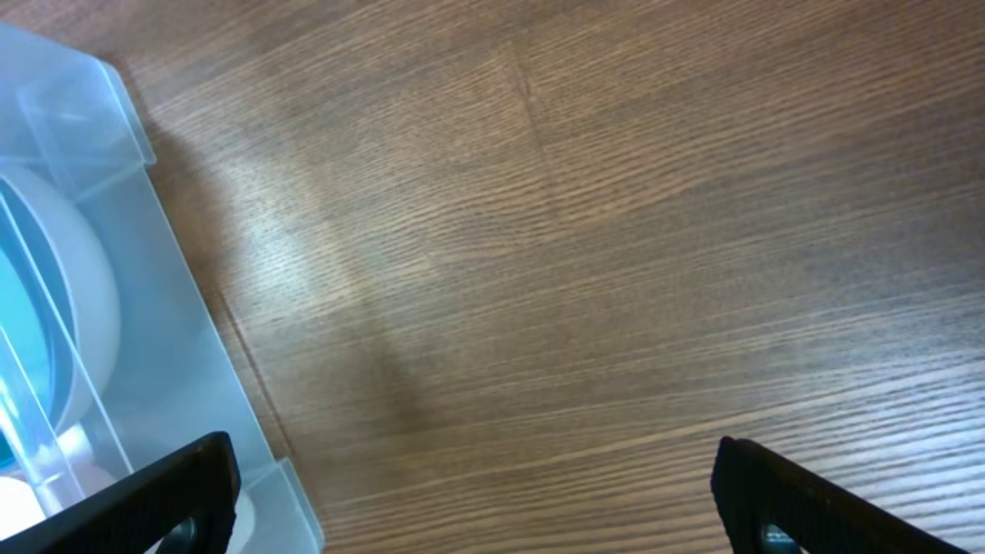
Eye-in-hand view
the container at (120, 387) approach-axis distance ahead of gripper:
12.5 cm.
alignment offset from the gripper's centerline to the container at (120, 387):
18.1 cm to the left / 8.0 cm down.
